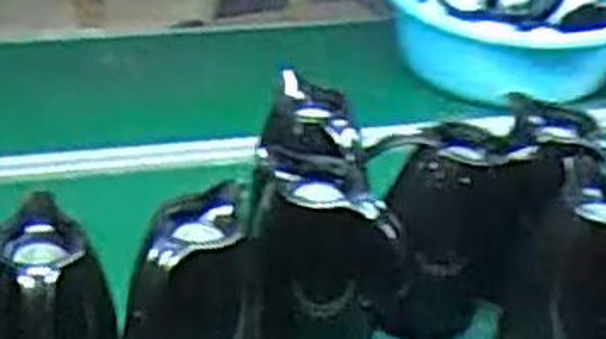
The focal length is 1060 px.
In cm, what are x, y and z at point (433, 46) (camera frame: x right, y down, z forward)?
(17.2, -16.2, 142.6)

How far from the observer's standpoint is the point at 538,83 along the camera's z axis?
1.377 m

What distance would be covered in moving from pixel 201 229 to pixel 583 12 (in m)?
0.709

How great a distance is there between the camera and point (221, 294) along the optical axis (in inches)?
34.59

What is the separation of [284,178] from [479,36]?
0.500 m

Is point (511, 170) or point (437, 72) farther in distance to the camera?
point (437, 72)

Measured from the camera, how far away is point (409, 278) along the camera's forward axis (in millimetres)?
1008

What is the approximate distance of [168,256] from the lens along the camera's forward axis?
823 mm

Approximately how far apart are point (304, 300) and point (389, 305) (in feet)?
0.291

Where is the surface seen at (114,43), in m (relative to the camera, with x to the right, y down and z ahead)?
(-0.258, -0.173, 1.446)

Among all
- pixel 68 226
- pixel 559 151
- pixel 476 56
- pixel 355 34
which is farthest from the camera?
pixel 355 34

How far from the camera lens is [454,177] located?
39.72 inches

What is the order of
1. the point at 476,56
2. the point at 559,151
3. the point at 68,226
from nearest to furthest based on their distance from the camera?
the point at 68,226 < the point at 559,151 < the point at 476,56

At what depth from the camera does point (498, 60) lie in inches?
53.67

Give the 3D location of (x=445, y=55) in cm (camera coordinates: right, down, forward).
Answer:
(18.8, -15.1, 142.3)

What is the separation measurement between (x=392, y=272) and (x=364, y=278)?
3.6 centimetres

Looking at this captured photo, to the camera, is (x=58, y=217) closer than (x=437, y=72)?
Yes

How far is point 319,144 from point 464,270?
0.188 meters

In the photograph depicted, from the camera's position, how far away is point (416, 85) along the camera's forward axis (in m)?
1.546

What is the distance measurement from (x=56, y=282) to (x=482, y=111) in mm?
786

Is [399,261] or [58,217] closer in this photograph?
[58,217]

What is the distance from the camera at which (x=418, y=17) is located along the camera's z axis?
1.415 metres

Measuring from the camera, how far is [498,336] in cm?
103.6
